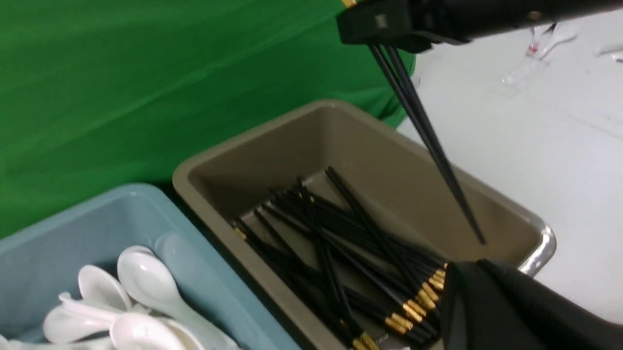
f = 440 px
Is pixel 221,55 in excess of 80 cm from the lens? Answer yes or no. No.
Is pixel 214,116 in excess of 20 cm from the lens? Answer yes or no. Yes.
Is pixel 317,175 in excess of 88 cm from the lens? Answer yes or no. No.
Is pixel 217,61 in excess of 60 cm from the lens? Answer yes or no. No.
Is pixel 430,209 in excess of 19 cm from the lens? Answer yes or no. Yes.
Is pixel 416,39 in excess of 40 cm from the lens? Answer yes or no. No.
